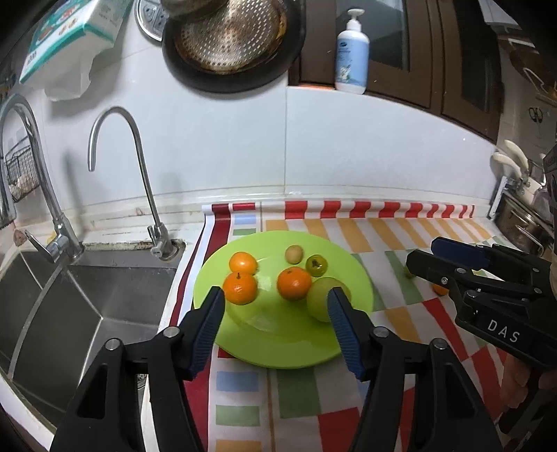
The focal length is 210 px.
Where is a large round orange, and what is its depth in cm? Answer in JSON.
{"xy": [292, 281], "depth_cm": 23.5}
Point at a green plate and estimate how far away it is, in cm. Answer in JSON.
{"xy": [271, 331], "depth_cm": 21.3}
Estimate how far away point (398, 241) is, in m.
0.356
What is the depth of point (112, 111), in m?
0.152
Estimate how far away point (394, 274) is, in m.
0.289
